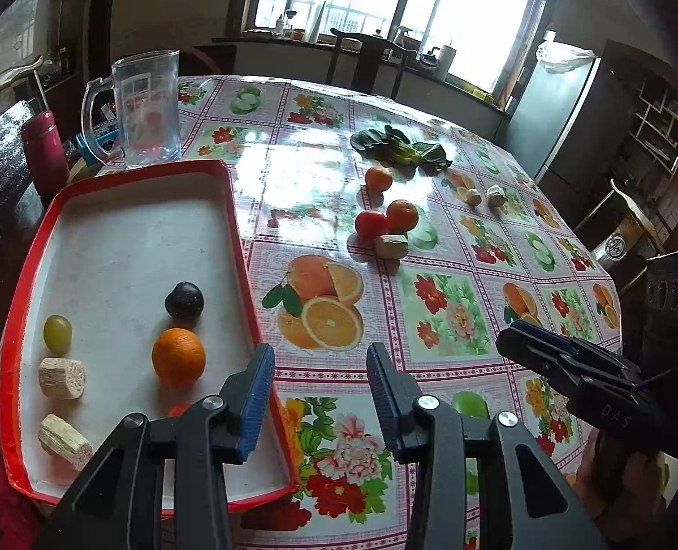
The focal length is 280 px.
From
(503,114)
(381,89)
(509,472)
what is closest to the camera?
(509,472)

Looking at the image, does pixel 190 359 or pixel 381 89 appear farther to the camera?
pixel 381 89

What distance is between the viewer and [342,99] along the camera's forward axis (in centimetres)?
45.2

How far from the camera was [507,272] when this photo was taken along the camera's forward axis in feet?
1.044

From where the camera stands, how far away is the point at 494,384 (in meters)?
0.208

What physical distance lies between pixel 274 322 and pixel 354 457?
0.111 metres

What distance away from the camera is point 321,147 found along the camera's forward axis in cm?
37.7

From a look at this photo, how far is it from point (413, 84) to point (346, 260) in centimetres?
157.0

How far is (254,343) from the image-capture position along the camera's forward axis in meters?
0.163

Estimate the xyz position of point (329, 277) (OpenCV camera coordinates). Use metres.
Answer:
(-0.008, 0.002, 0.235)

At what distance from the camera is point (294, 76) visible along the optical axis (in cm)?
123.3

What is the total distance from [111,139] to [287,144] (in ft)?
0.887

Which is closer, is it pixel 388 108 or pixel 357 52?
pixel 388 108

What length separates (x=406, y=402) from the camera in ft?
0.261

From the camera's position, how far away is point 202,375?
0.154m

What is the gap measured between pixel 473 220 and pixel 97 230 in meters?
0.474

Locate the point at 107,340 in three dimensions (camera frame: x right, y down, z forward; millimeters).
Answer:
(-165, 47, 142)

